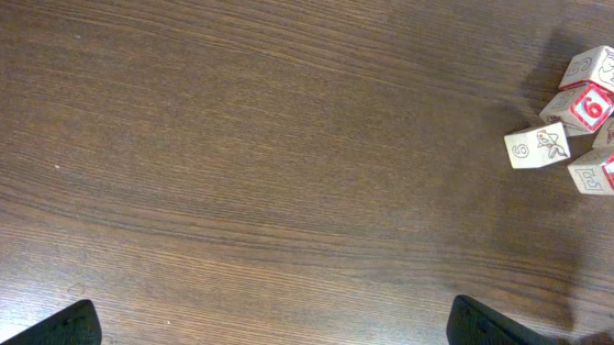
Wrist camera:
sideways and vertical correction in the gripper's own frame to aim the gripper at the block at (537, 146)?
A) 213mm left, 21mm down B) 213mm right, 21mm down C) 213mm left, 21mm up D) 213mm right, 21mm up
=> B
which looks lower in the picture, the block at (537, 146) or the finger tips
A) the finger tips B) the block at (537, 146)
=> A
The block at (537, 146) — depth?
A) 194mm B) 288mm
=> B
